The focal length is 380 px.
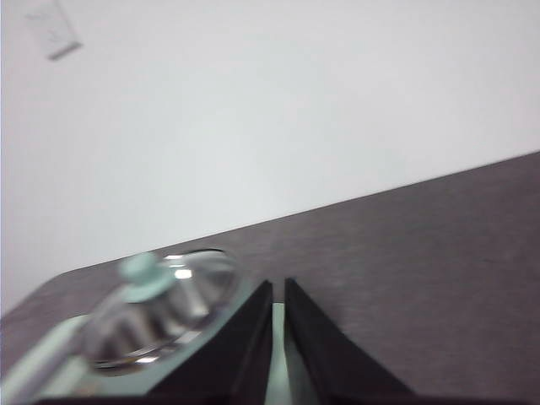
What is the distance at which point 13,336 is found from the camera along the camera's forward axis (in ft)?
2.515

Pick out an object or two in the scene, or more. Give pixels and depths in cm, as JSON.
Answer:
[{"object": "lid", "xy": [164, 308], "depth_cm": 33.5}]

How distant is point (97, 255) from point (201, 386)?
104.6cm

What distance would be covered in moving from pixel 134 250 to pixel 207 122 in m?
0.401

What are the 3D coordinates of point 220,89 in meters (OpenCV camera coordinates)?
(-0.112, -0.222, 0.759)

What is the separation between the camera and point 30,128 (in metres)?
0.892

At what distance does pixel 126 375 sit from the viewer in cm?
28.2

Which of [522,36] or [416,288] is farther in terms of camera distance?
[522,36]

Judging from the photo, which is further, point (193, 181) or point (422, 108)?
point (193, 181)

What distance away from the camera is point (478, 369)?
338mm

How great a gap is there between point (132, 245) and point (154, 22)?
0.528m

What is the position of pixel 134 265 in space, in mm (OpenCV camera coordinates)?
(-123, 56, 331)

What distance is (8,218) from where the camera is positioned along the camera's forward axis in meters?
1.014

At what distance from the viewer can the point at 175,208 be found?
898 mm

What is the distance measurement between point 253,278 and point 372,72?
1.365 ft

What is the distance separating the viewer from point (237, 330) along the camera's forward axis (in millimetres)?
89

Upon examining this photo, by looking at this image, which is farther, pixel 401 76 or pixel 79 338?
pixel 401 76

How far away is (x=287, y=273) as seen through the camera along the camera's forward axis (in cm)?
60.7
